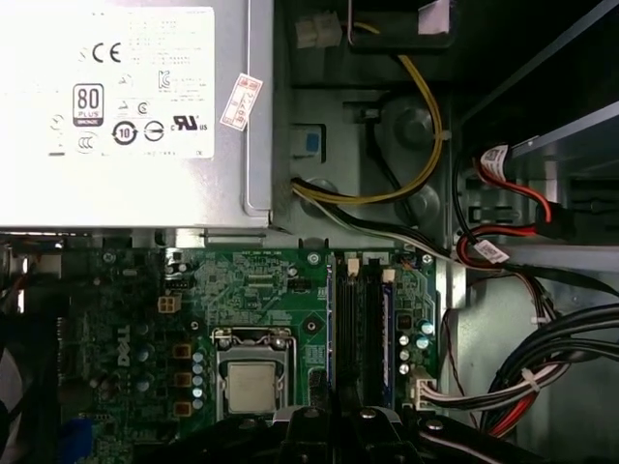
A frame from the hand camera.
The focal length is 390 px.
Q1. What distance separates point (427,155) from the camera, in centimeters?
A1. The camera is 25.8 centimeters from point (427,155).

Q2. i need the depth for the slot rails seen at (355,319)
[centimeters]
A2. Roughly 24.0 centimeters from the viewpoint.

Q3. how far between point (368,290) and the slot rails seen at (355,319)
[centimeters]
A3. ~2.0 centimeters

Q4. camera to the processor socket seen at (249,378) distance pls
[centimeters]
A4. It's roughly 23.9 centimeters from the lens.

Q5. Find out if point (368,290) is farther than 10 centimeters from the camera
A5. yep

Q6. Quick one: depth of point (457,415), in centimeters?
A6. The camera is 23.8 centimeters from point (457,415).

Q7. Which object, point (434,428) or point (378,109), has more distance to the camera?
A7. It's point (378,109).

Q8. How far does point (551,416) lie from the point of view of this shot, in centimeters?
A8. Roughly 26.4 centimeters.

